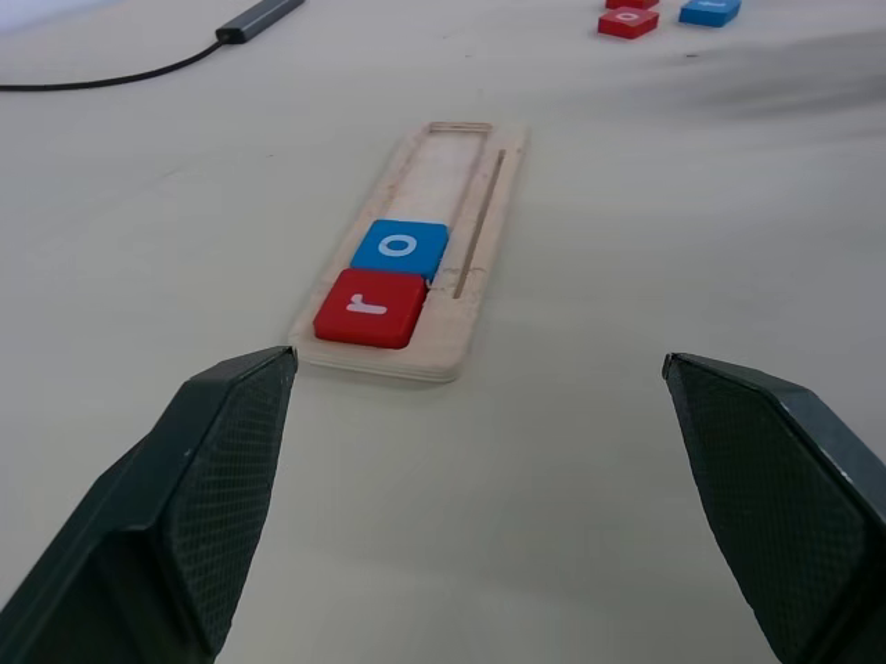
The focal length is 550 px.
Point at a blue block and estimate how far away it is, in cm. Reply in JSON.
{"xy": [410, 248], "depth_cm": 22.1}
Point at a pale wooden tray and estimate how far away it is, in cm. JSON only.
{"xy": [450, 173], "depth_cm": 27.6}
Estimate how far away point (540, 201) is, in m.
0.261
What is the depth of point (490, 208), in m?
0.250
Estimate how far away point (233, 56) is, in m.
0.449
